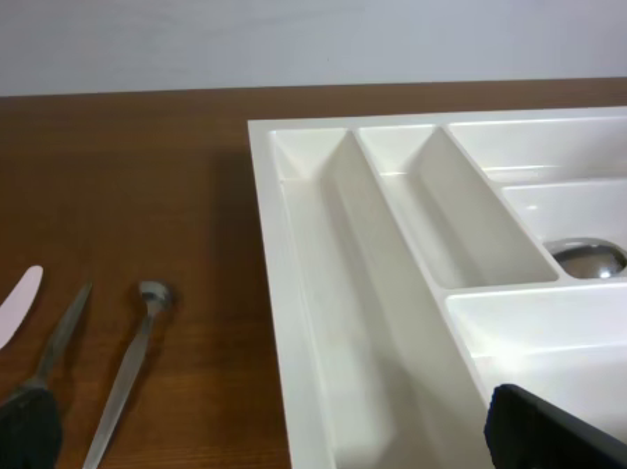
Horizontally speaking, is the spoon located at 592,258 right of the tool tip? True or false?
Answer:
True.
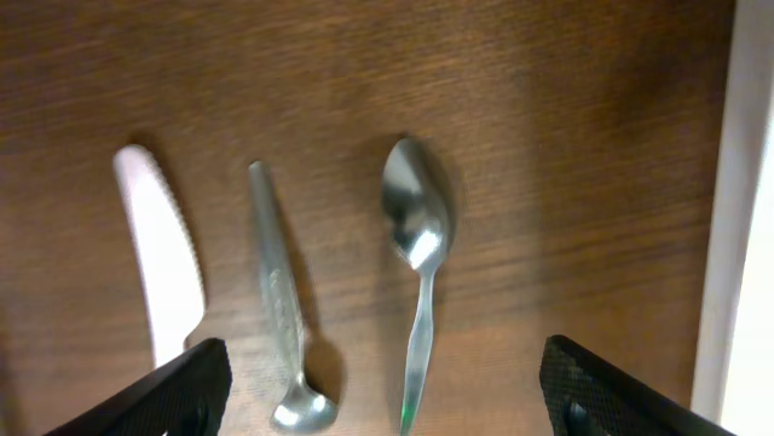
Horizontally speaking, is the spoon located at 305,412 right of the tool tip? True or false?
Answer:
False.
